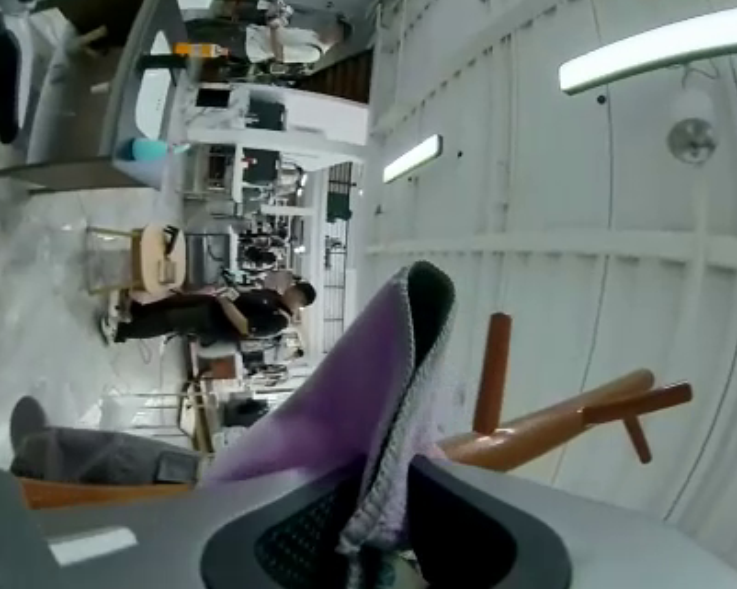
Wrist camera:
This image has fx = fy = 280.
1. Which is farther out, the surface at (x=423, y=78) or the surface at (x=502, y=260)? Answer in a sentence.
Of the surface at (x=423, y=78) and the surface at (x=502, y=260), the one sitting further away is the surface at (x=423, y=78).
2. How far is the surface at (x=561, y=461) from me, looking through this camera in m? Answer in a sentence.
The surface at (x=561, y=461) has a depth from the camera of 1.32 metres.
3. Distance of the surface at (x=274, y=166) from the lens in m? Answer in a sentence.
The surface at (x=274, y=166) appears at a camera distance of 4.01 metres.
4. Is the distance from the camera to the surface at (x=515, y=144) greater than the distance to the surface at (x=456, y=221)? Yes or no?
no
